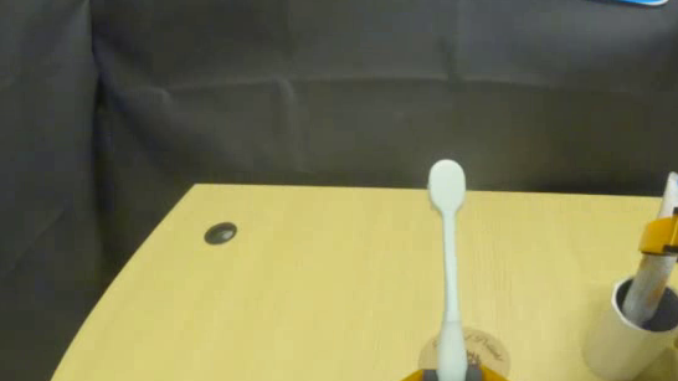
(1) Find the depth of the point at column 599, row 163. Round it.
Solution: 73 cm
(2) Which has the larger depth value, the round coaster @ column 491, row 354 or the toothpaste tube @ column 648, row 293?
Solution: The round coaster
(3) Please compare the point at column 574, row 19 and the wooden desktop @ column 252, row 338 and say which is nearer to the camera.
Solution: The wooden desktop @ column 252, row 338
